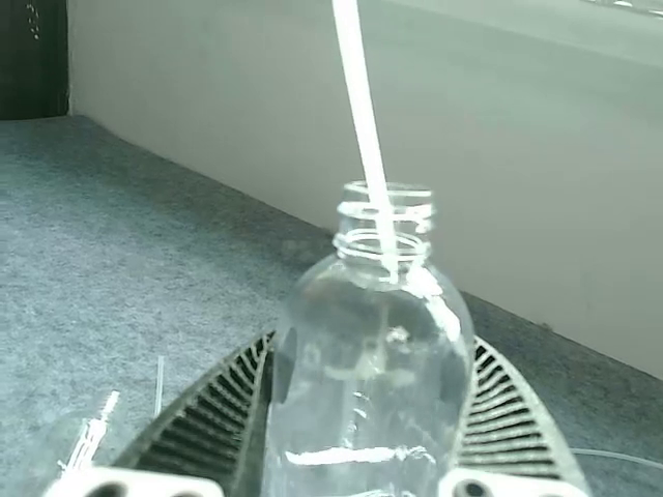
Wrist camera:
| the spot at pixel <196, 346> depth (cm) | 32.5 |
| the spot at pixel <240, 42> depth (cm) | 53.5 |
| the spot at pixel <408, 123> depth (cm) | 46.9 |
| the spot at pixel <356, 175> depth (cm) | 51.5 |
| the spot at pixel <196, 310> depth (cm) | 36.1 |
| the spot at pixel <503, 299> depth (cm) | 47.8 |
